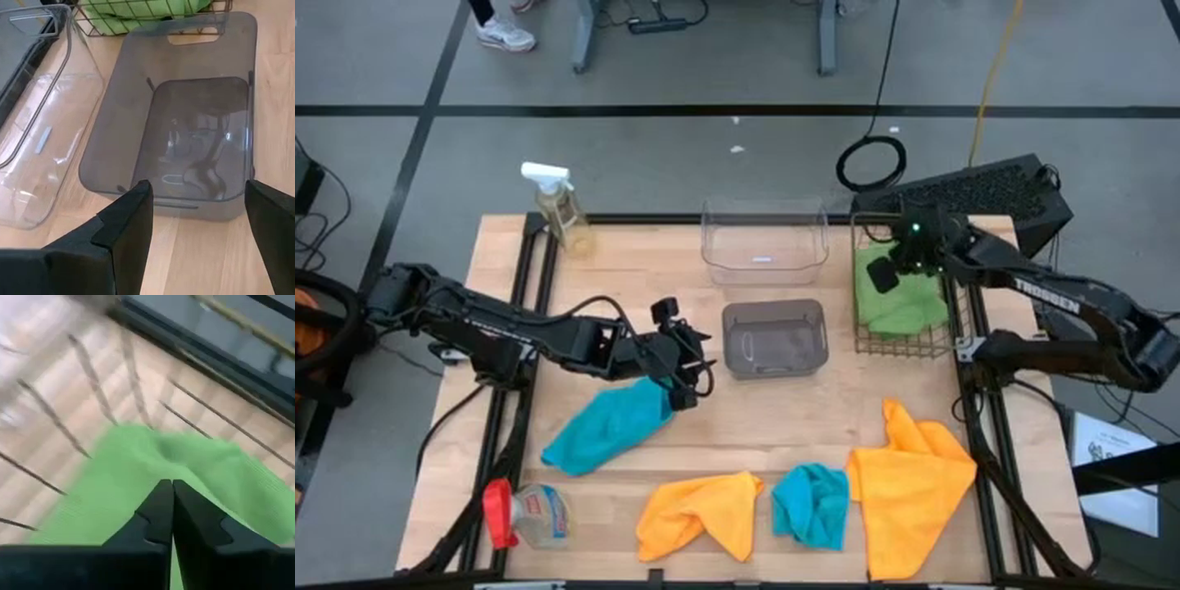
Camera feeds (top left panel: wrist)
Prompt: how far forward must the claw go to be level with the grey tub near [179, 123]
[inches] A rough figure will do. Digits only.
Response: 8

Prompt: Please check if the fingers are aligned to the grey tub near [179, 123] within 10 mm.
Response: nope

